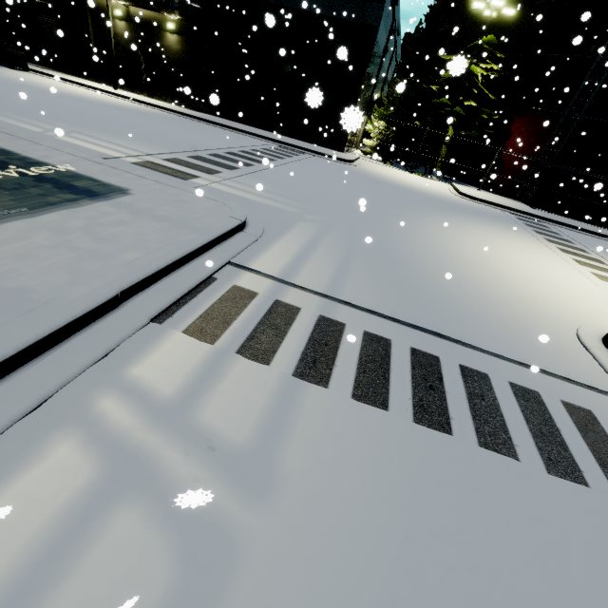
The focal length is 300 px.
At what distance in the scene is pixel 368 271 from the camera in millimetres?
6270

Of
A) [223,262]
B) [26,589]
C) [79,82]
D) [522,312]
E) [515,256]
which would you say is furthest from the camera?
[79,82]

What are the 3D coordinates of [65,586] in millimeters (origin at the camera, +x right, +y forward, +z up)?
(-1322, 1682, -1563)

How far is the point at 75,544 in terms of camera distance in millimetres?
1834

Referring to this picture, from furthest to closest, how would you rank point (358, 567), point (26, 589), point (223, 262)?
point (223, 262) → point (358, 567) → point (26, 589)

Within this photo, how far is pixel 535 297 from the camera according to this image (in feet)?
23.8

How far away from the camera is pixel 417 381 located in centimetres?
383

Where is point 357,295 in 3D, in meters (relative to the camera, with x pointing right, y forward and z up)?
(0.93, 5.28, 0.14)

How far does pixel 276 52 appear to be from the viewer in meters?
21.6

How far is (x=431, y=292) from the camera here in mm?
6133

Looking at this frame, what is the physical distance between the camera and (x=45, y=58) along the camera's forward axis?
86.9ft

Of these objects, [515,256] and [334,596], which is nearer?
[334,596]

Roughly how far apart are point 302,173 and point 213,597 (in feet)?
46.9

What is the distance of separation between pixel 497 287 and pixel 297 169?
10.5m

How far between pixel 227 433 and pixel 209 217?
4.62 m

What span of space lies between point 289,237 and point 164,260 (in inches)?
127

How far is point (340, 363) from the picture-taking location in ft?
12.4

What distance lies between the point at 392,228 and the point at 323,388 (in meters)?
7.44

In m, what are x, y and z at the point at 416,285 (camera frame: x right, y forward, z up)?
(2.31, 6.25, 0.38)

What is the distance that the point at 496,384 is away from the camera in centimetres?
415

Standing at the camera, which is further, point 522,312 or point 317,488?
point 522,312

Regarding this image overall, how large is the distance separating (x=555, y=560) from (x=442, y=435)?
1.14m

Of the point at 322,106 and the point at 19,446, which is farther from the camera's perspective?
the point at 322,106
